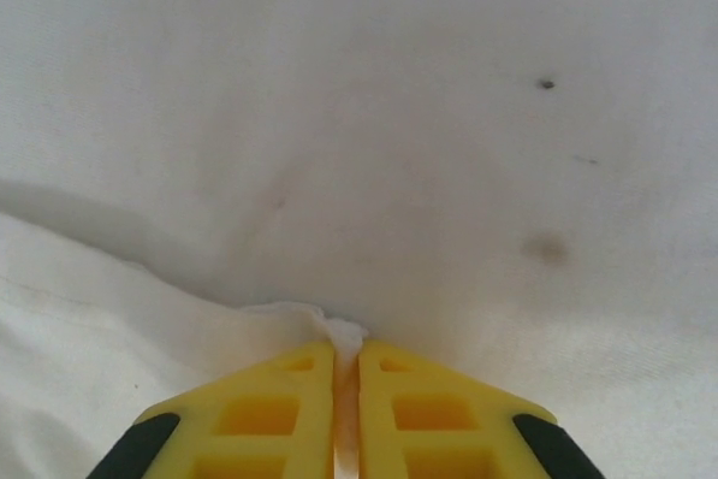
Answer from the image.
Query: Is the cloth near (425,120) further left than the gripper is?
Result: no
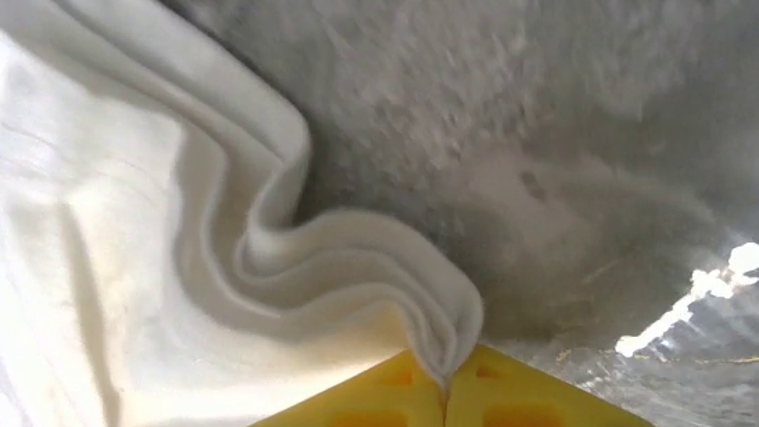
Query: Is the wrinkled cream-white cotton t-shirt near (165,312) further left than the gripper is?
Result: yes
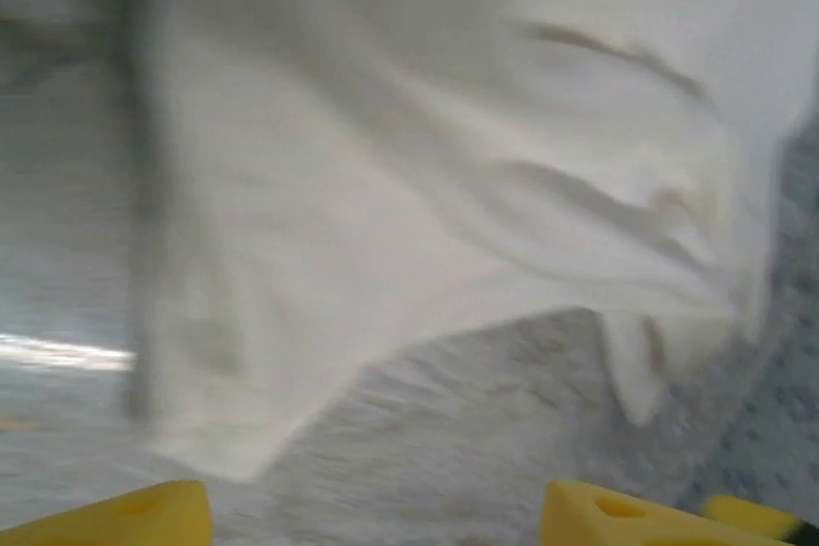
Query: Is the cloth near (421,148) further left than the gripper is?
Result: no
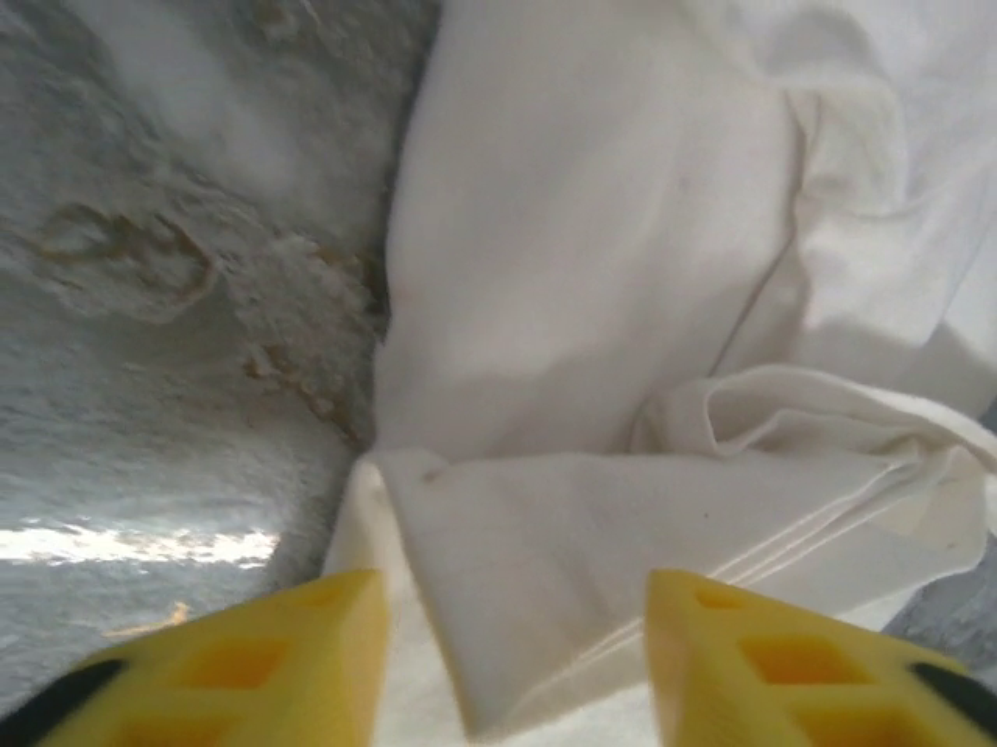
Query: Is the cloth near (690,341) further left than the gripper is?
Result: no
